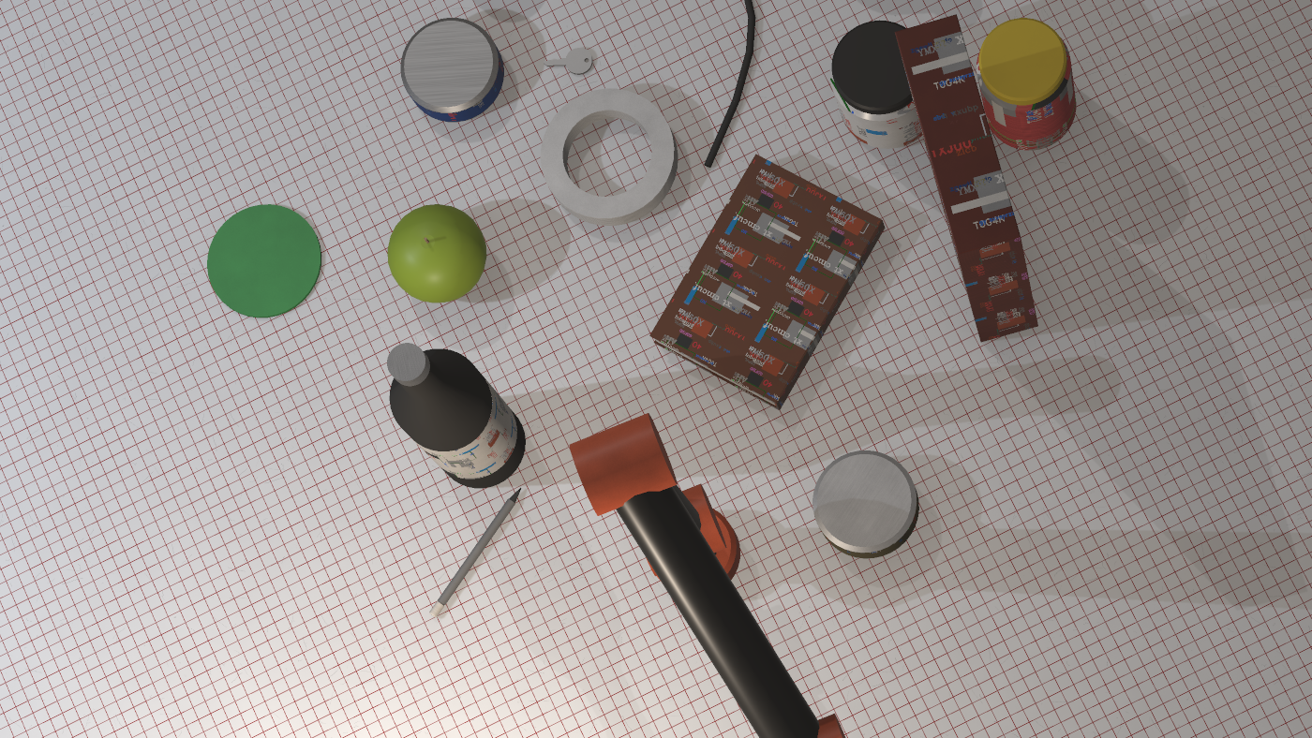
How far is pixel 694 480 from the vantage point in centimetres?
312.9

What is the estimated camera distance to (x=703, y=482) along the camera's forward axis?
3.13 metres

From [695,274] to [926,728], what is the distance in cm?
42.2

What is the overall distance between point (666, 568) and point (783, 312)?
1.527ft

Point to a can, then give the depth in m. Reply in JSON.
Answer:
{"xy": [452, 69], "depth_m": 3.205}

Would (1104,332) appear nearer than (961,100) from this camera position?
No

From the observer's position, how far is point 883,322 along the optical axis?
3.14 meters

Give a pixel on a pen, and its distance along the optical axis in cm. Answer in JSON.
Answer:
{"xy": [474, 554], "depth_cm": 313.4}

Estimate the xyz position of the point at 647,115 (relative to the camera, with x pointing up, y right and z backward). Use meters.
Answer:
(0.214, -0.007, -3.182)

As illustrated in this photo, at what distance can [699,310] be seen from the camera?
10.285 feet

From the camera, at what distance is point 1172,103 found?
3143mm

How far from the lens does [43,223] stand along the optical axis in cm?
326.4

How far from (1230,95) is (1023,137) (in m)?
0.18

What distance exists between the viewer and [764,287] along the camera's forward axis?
123.28 inches

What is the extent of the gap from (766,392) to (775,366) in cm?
2.3

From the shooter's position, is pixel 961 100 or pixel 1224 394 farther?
pixel 1224 394

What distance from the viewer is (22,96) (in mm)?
3294

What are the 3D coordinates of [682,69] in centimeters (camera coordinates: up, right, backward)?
(25.5, 2.3, -321.2)

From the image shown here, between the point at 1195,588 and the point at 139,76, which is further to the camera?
the point at 139,76
